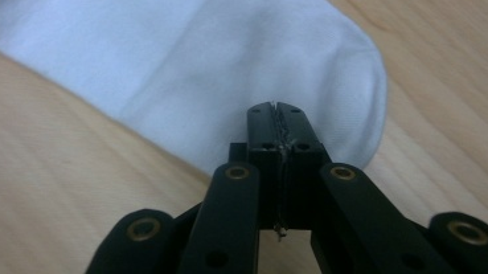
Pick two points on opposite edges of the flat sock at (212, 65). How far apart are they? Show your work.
True size ≈ 14.3 cm
Edges: (25, 65), (382, 65)
Apparent size = 382 - 25 = 357 px
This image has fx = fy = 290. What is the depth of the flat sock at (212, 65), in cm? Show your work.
Depth = focal length · true size / apparent size = 290 · 14.3 / 357 = 11.6 cm
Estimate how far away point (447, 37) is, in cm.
13.5
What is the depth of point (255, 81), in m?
0.101
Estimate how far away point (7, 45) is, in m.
0.109
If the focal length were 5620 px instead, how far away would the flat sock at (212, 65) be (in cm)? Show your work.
Depth = focal length · true size / apparent size = 5620 · 14.3 / 357 = 225.1 cm
